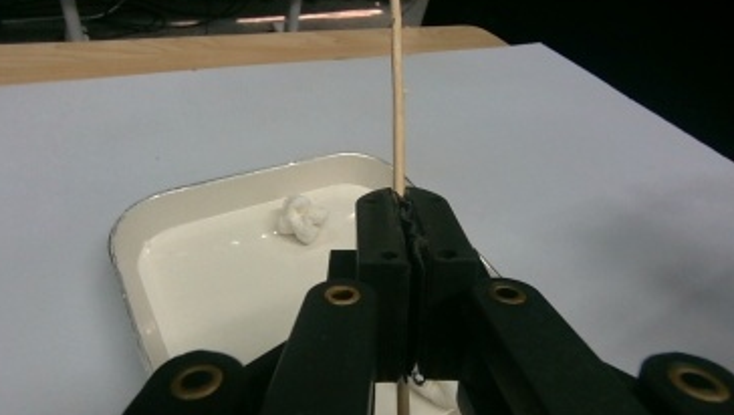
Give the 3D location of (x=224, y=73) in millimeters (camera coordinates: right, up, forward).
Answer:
(-106, 100, 324)

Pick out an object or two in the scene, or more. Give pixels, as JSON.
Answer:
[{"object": "thin wooden skewer", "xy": [398, 81]}]

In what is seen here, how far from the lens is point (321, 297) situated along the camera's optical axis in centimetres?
7.1

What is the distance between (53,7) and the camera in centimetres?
159.5

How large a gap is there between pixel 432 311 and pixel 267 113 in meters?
0.25

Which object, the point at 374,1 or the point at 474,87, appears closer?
the point at 474,87

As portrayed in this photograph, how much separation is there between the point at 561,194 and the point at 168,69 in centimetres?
31.2

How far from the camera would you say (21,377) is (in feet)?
0.49

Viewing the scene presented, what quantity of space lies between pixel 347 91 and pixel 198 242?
185mm

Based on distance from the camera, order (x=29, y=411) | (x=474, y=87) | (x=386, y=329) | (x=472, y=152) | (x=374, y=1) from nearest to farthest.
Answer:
(x=386, y=329), (x=29, y=411), (x=472, y=152), (x=474, y=87), (x=374, y=1)

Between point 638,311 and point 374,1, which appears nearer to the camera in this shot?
point 638,311

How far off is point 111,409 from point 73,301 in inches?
2.01

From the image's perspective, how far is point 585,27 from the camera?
2.930ft

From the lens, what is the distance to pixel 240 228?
0.715ft

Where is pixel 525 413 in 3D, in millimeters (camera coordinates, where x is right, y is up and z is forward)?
(19, -25, 52)

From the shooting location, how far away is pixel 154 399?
0.05m

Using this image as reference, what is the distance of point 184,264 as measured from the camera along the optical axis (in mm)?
196

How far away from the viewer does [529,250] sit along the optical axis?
254 millimetres
